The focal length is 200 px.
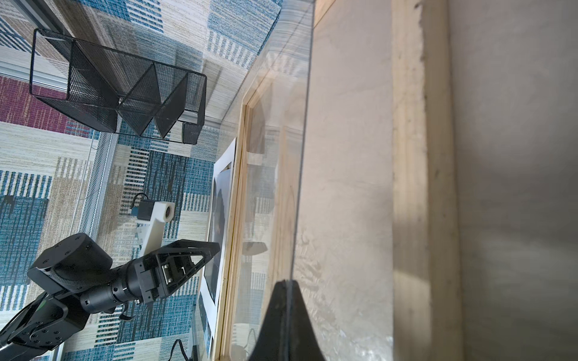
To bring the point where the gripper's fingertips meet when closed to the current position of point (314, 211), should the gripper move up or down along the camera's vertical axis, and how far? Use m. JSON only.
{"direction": "up", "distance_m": 0.025}

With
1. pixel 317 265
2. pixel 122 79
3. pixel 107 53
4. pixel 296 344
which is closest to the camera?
pixel 296 344

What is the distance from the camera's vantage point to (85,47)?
422 mm

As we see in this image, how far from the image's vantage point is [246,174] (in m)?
0.366

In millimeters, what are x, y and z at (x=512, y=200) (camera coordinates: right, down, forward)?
(76, 7, 68)

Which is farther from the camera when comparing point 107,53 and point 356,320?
point 107,53

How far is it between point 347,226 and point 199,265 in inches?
11.63

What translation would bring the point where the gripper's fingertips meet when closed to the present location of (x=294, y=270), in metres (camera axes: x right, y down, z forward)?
(0.009, 0.027, 0.088)

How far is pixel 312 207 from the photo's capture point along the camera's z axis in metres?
0.171

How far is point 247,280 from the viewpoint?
0.952ft

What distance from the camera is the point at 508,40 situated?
74mm

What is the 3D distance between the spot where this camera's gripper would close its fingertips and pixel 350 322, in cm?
5.6

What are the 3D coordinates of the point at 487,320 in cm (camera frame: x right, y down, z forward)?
(6.9, 4.6, 6.9)

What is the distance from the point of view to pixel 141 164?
79.0 centimetres

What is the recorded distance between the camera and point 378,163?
11.7 cm

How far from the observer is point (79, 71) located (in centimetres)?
43.0

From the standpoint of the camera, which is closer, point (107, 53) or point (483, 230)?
point (483, 230)

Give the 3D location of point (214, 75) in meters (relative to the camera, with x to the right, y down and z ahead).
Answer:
(-0.200, -0.270, 0.567)

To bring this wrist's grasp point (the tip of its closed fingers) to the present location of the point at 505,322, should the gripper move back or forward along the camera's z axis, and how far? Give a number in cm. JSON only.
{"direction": "back", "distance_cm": 2.8}

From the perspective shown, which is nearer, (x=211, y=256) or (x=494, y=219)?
(x=494, y=219)

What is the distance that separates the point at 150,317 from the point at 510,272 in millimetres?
1051

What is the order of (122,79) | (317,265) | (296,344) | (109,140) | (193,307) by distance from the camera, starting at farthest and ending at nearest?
(193,307) → (109,140) → (122,79) → (317,265) → (296,344)

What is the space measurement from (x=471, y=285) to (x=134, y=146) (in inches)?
38.45

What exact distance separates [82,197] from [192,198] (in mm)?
351

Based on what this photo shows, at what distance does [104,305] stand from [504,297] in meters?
0.463

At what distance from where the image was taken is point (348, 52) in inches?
6.10

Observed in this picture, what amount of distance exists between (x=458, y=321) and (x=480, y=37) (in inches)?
4.13
